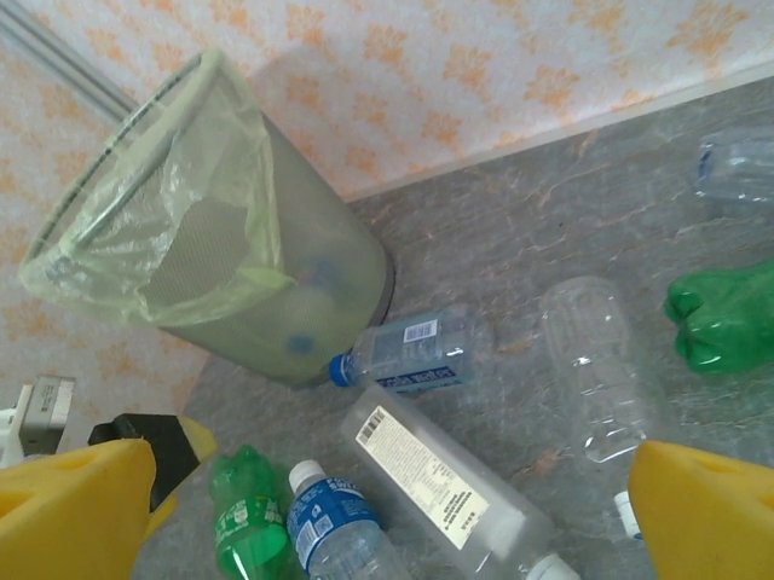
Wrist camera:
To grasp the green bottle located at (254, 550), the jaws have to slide left.
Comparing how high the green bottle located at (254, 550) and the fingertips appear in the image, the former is lower.
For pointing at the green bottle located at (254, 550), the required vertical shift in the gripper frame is down.
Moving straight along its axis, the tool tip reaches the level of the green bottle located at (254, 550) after 19 cm.
